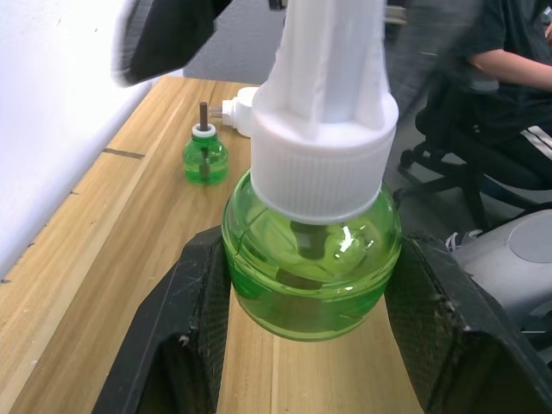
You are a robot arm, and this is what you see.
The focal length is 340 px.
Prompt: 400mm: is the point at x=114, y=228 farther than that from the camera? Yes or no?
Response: no

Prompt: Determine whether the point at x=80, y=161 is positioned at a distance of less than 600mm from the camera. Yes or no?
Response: yes

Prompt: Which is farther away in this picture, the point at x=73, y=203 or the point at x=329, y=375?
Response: the point at x=73, y=203

